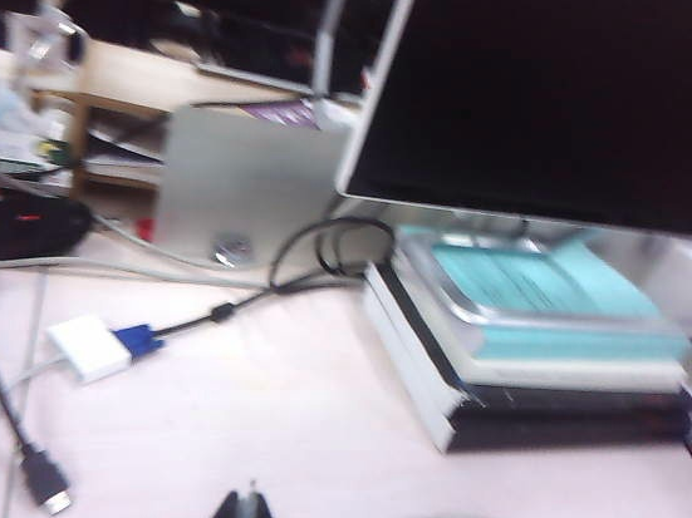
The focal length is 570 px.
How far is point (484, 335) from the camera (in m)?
0.469
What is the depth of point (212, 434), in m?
0.431
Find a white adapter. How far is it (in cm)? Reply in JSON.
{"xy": [93, 349], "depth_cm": 44.9}
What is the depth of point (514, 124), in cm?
41.7
